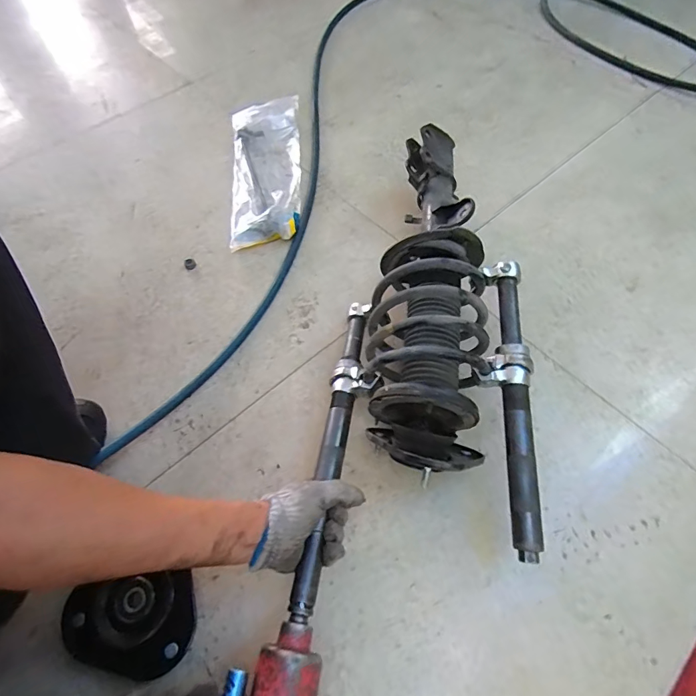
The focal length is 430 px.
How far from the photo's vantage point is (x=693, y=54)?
1.14m

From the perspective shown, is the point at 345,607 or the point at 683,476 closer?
the point at 345,607

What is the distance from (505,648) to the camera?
19.43 inches

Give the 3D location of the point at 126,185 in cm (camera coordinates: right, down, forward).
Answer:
(-46.3, -34.0, 86.9)

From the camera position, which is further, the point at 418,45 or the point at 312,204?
the point at 418,45

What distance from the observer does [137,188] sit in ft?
2.82

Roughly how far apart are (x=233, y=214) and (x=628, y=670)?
0.87 metres

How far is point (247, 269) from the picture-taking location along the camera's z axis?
2.482 feet

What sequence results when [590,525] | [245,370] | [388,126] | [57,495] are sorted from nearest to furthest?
1. [57,495]
2. [590,525]
3. [245,370]
4. [388,126]

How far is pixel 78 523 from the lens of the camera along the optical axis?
1.022 ft

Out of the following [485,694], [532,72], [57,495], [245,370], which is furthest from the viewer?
[532,72]

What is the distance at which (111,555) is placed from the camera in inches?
12.88

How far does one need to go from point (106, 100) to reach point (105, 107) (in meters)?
0.02

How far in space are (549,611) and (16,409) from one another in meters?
0.61

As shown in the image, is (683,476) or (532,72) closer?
(683,476)

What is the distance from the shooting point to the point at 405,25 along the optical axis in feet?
4.02

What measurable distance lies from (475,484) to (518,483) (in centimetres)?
8.9

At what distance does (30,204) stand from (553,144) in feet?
3.64

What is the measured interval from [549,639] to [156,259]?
0.81 metres

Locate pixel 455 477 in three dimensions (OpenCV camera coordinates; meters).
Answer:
(0.144, 0.174, 0.580)

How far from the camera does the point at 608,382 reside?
0.65 metres

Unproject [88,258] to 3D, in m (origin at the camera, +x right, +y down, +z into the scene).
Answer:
(-0.479, -0.166, 0.767)

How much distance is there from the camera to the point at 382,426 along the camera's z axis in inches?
23.20
